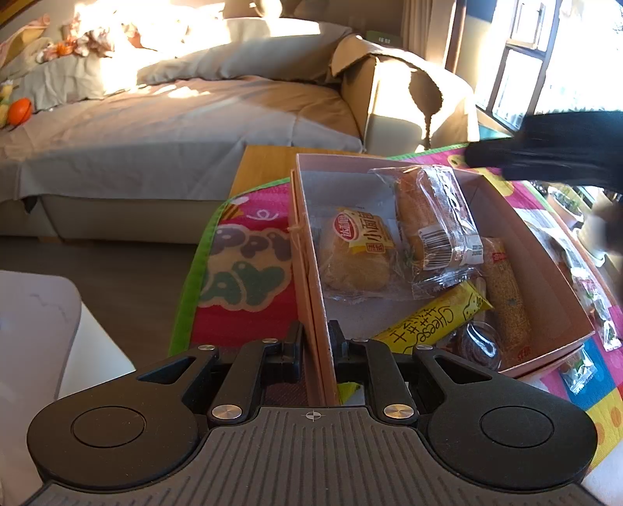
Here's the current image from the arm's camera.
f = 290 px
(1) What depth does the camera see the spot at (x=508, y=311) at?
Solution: about 18.5 centimeters
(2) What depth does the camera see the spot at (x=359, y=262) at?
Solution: about 19.4 centimeters
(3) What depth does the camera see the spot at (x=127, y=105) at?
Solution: about 72.5 centimeters
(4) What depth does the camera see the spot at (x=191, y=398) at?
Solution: about 6.8 centimeters
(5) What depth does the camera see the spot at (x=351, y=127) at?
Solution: about 68.4 centimeters
